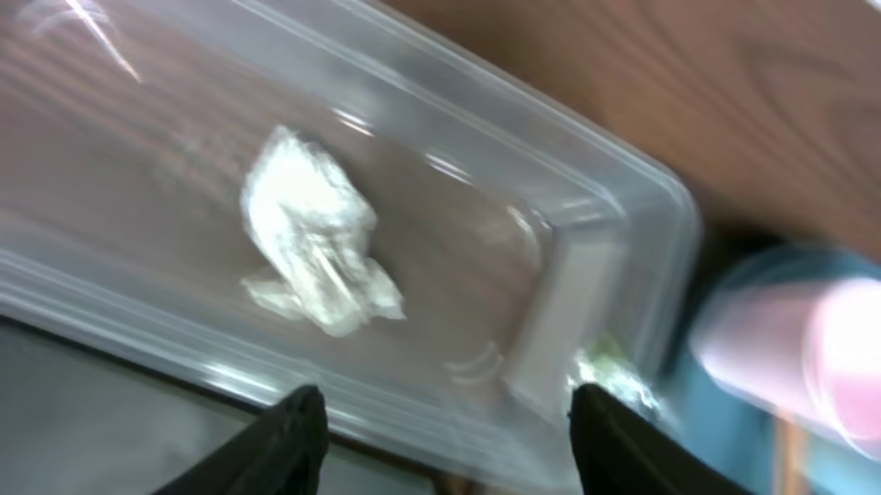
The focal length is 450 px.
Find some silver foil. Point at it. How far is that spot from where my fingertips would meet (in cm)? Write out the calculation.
Where the fingertips would meet: at (439, 406), depth ≈ 9.5 cm
Silver foil: at (310, 217), depth ≈ 21.0 cm
Forward = object depth − fingertip depth = 21.0 − 9.5 = 11.5 cm
Right of the fingertips ≈ -6.2 cm
Down from the fingertips ≈ -4.8 cm
Straight-line distance = √(forward² + right² + down²) = √(11.5² + (-6.2)² + (-4.8)²) = 13.9 cm
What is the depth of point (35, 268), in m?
0.205
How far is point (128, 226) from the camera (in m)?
0.216
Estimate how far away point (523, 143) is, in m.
0.194
